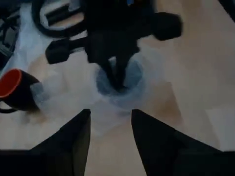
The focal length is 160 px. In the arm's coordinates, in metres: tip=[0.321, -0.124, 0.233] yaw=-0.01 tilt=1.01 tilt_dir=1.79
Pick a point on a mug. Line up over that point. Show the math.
Mug: pixel (14, 90)
Going straight down, the gripper lands at: (147, 169)
Error right in the image: about -0.274 m
Error up in the image: about 0.176 m
Image right, in the arm's axes = (cos(yaw), sin(yaw)) = (cos(-0.01), sin(-0.01)) = (1.000, -0.010)
Image up, in the arm's axes = (-sin(yaw), cos(yaw)) = (0.010, 1.000)
Move = error right * image right + error up * image up = -0.274 * (1.000, -0.010) + 0.176 * (0.010, 1.000) = (-0.272, 0.179) m
Goal = tip + move = (0.321, -0.124) + (-0.272, 0.179) = (0.049, 0.055) m
Length of the move = sqrt((-0.272)^2 + 0.179^2) = 0.326 m
Lined up before moving (within 0.02 m)? 0.326 >= 0.02, so no
